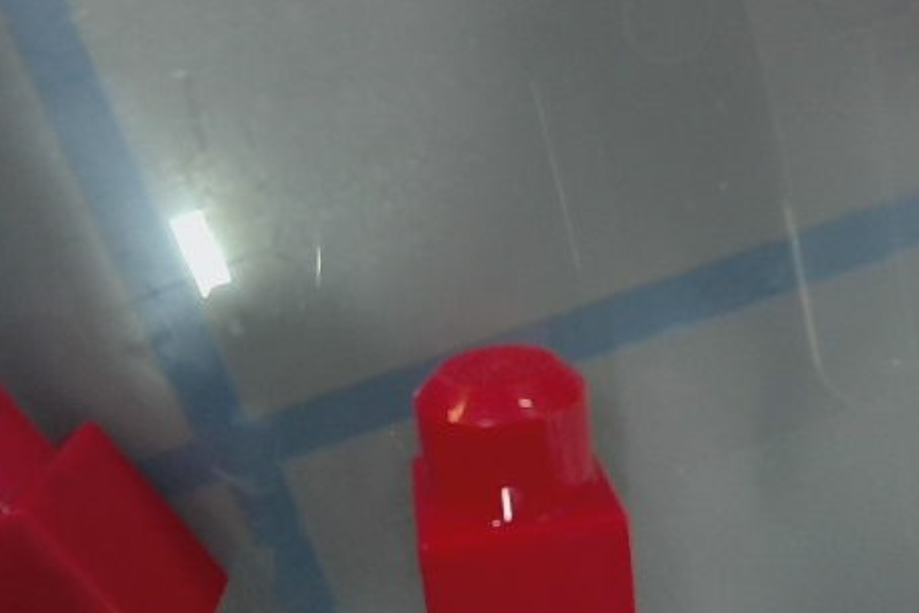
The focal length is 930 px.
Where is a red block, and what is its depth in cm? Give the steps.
Position in the image: (522, 525)
Edge pixels: (420, 560), (627, 531)
Size in the image = √((627 - 420)² + (560 - 531)²) = 209 px
Real size ≈ 3.0 cm
Depth = focal length · real size / size in the image = 930 · 3.0 / 209 = 13.3 cm
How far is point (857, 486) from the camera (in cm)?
18.0
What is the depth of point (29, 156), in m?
0.150
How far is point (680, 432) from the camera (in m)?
0.173
